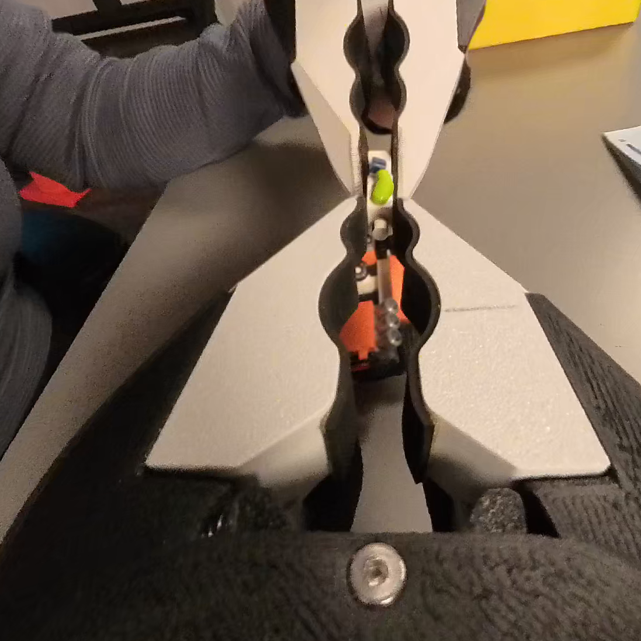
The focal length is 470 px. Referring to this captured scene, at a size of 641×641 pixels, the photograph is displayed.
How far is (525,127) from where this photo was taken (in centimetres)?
28.0

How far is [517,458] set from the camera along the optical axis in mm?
66

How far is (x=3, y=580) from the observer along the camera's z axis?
6.4 cm

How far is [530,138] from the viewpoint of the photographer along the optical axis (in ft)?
0.89

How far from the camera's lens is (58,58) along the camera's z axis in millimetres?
326

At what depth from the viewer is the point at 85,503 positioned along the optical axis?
70 mm

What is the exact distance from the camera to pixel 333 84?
158mm

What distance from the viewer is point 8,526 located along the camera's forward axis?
227mm

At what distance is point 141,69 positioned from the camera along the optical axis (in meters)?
0.32
